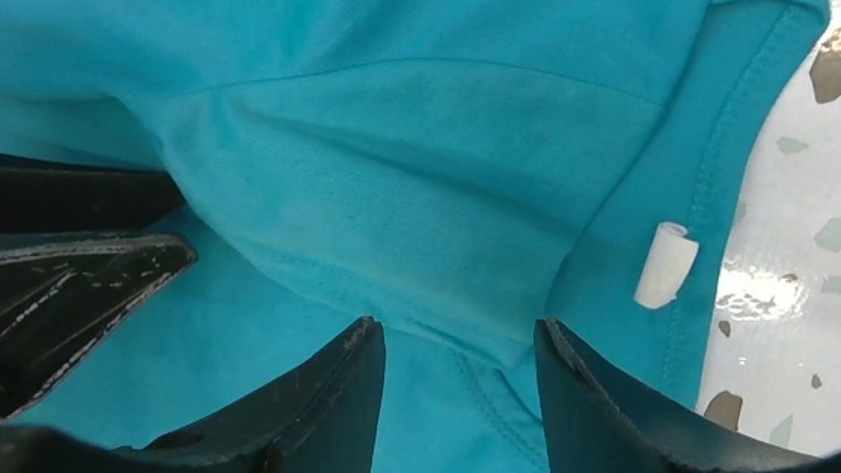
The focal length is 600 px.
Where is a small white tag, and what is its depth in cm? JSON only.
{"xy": [672, 253], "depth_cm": 18.5}
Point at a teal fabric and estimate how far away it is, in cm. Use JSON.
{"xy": [428, 110], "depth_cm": 18.6}
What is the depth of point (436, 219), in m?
0.192
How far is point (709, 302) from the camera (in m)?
0.193
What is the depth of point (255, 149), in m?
0.195
